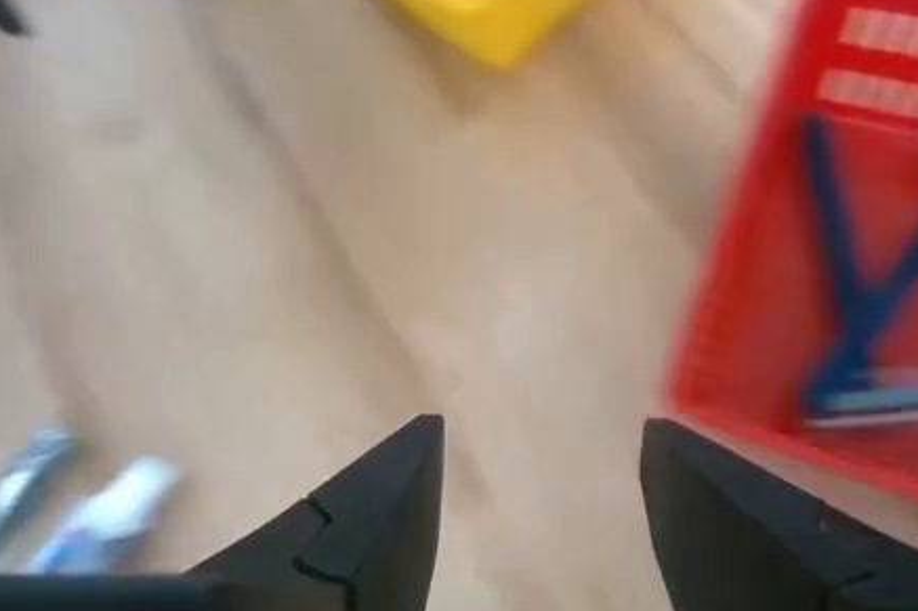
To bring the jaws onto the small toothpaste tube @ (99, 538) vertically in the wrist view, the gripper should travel 101 millimeters down.
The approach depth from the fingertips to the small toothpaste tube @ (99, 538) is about 105 millimeters.
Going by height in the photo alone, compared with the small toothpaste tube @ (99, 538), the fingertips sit higher.
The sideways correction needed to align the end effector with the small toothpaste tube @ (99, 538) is 151 millimeters left.
